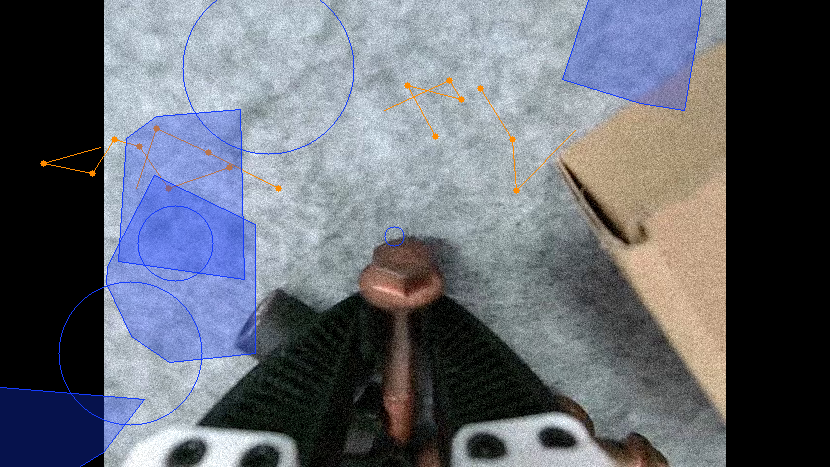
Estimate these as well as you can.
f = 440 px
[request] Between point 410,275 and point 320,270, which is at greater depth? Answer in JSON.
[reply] {"value": "point 320,270"}
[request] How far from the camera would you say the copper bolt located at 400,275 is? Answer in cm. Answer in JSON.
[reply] {"value_cm": 10.5}
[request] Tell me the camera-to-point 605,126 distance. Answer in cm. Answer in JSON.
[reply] {"value_cm": 10.6}
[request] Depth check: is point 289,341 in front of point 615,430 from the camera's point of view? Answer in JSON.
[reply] {"value": true}
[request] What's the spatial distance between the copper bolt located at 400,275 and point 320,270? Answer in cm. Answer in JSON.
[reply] {"value_cm": 3.6}
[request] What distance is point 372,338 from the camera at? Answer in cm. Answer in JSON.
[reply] {"value_cm": 11.9}
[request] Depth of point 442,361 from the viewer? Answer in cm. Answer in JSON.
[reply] {"value_cm": 10.0}
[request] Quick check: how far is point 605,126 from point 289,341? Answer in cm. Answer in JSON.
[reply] {"value_cm": 9.1}
